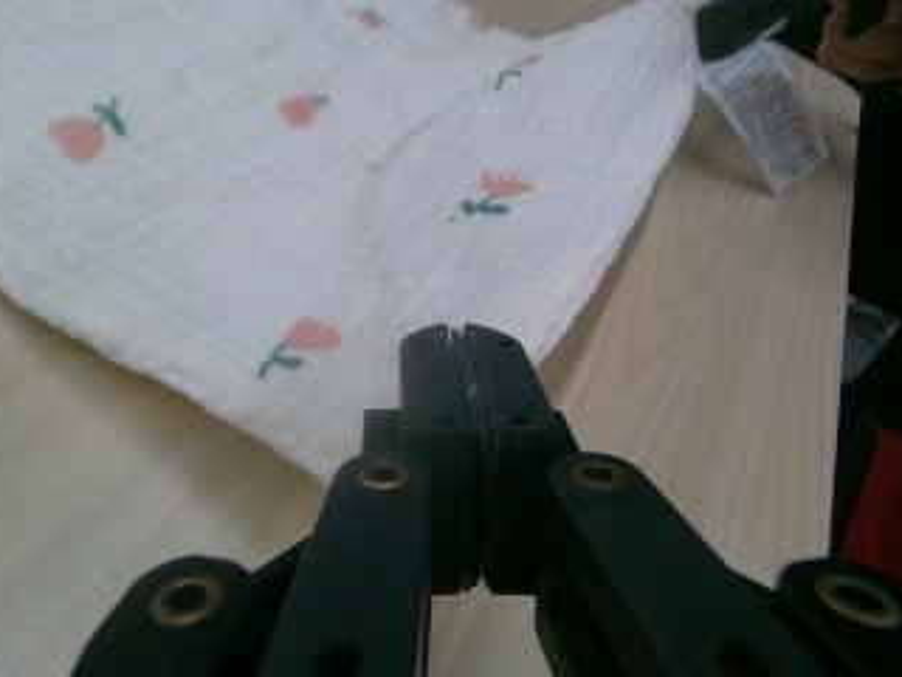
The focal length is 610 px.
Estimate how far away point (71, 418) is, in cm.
13.5
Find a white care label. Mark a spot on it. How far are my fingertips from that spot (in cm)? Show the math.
Where the fingertips would meet: at (449, 379), depth ≈ 11.4 cm
White care label: at (748, 80), depth ≈ 26.5 cm
Ahead = object depth - fingertip depth = 26.5 - 11.4 = 15.1 cm
Right of the fingertips ≈ 14.4 cm
Down from the fingertips ≈ -12.0 cm
Distance = √(ahead² + right² + down²) = √(15.1² + 14.4² + (-12.0)²) = 24.1 cm
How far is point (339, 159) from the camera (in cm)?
21.6
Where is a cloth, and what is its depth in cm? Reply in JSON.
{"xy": [257, 184], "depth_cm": 19.6}
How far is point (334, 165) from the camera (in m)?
0.214
